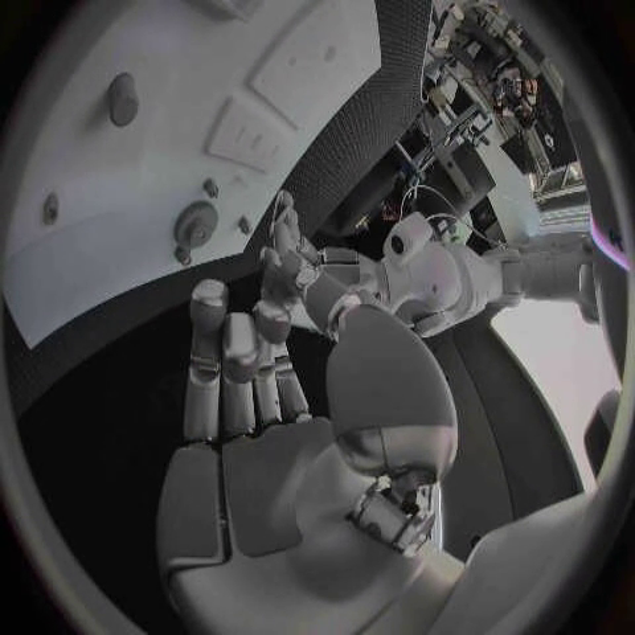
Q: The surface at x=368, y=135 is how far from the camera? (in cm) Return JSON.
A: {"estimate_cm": 32.2}
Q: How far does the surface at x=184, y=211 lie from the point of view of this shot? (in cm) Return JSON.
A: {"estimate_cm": 16.2}
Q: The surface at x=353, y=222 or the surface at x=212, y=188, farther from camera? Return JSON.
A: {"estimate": "surface at x=353, y=222"}
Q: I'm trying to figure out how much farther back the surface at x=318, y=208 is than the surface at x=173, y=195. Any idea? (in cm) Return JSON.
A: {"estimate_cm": 36.2}
